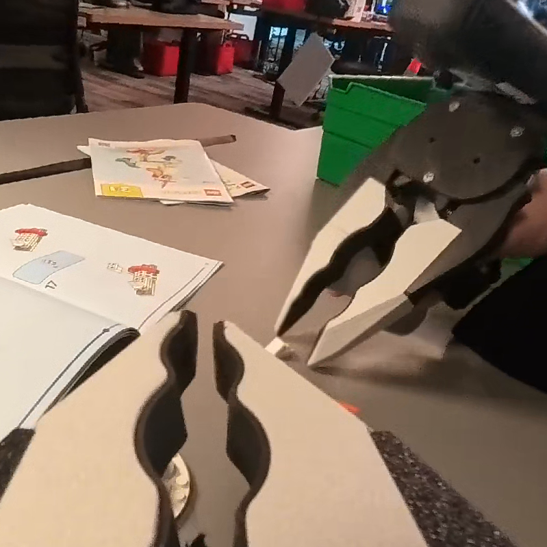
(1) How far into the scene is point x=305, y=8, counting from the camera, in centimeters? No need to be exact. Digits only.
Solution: 479
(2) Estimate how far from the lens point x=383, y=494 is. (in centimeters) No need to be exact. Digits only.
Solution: 8
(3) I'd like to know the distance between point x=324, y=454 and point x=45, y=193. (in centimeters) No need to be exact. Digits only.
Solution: 45
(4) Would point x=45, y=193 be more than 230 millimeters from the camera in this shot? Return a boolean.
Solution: true
